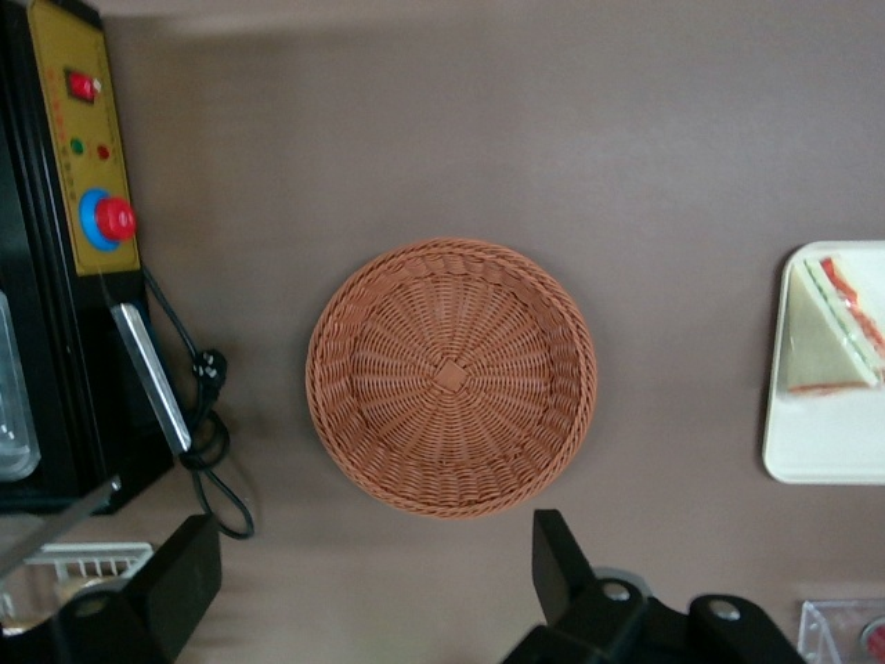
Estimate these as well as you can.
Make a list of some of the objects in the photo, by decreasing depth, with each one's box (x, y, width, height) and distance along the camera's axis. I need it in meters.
white plastic basket: [0, 542, 153, 92]; 0.670 m
brown wicker basket: [307, 238, 290, 281]; 0.585 m
sandwich: [781, 256, 104, 138]; 0.568 m
clear plastic box: [0, 290, 40, 191]; 0.490 m

